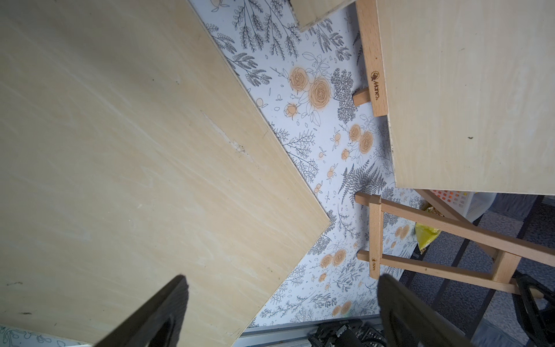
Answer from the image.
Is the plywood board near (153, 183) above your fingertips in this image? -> yes
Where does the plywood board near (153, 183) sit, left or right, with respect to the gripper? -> left
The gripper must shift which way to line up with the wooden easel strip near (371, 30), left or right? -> right
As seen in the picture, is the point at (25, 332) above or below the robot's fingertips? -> below
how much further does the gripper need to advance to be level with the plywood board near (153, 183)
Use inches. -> 5
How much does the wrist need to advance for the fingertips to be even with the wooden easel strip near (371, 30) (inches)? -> 9
